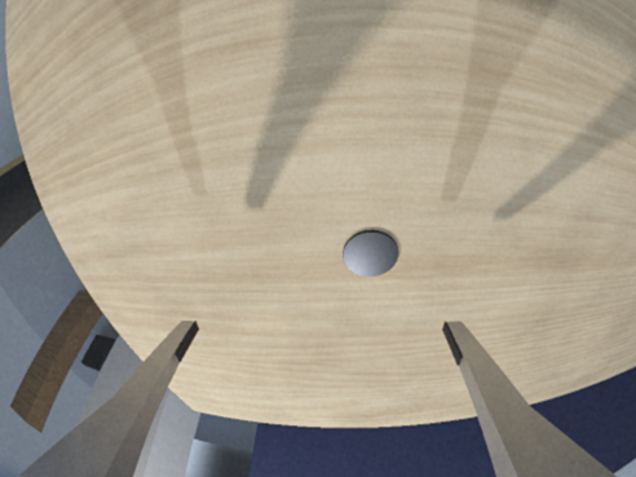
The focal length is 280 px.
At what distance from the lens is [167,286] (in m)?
0.14

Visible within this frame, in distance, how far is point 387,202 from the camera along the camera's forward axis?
0.10 meters

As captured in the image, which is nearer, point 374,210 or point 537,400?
point 374,210

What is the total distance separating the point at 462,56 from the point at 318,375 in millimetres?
202

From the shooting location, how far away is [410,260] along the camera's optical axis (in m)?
0.12

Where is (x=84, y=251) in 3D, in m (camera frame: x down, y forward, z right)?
(0.005, 0.138, -0.156)

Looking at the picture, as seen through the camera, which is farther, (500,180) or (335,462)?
(335,462)

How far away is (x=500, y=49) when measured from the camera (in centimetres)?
6.4

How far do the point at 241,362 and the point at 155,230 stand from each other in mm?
114

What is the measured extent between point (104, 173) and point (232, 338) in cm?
12.4

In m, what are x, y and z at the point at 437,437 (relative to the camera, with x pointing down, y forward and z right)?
(0.401, 0.414, 0.231)

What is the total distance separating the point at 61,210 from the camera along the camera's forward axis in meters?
0.12

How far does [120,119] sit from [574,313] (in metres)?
0.29

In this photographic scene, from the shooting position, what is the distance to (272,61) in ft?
0.26

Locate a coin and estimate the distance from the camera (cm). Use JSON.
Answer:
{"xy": [370, 252], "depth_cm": 11.5}

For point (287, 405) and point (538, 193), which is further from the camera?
point (287, 405)

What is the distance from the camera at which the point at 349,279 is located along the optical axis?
0.418ft

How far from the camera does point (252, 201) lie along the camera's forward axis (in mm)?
109
